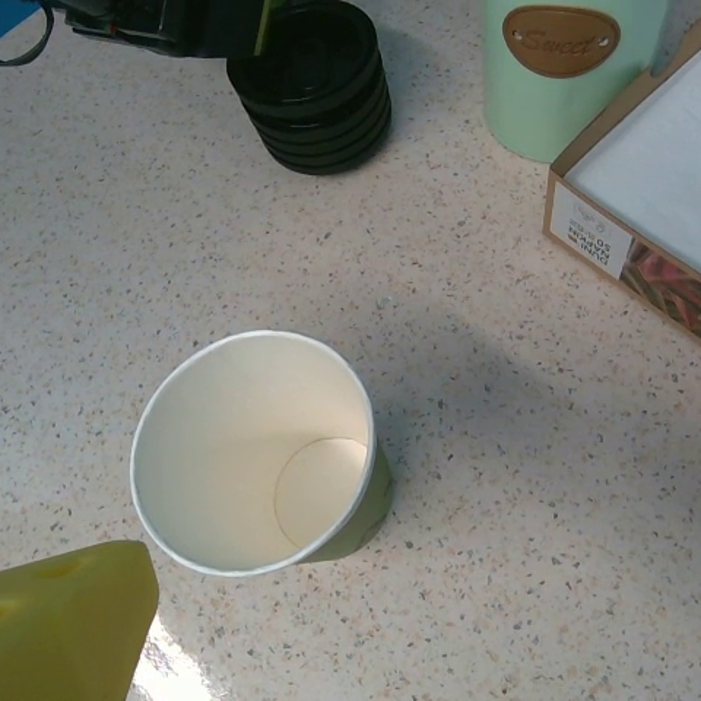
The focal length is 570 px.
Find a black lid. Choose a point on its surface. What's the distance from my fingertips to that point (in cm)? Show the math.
Where the fingertips would meet: at (435, 568), depth ~ 9.3 cm
Black lid: at (319, 59), depth ~ 36.0 cm
Ahead = object depth - fingertip depth = 36.0 - 9.3 = 26.7 cm
Right of the fingertips ~ -7.0 cm
Down from the fingertips ~ -22.3 cm
Total distance = sqrt(ahead**2 + right**2 + down**2) = sqrt(26.7**2 + (-7.0)**2 + (-22.3)**2) = 35.5 cm
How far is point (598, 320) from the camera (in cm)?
31.8
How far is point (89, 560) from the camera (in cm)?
8.1
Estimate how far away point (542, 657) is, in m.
0.256
